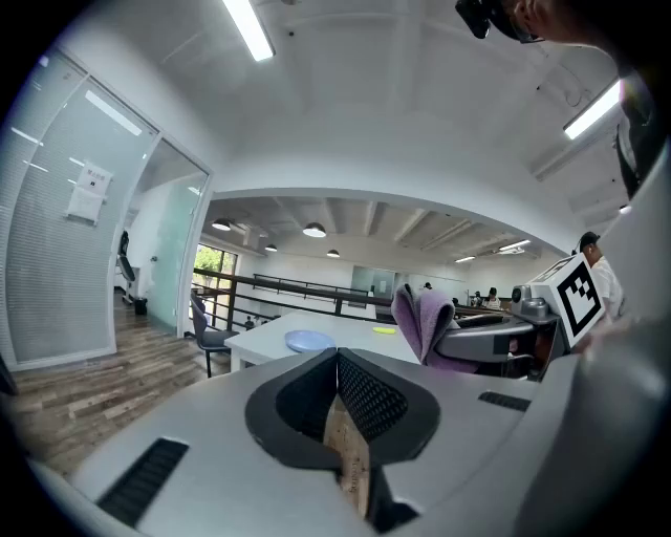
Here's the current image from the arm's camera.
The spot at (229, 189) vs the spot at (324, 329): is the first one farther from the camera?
yes
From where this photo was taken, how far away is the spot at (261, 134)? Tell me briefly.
2.10 m, roughly.
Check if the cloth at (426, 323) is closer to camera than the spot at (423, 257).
yes
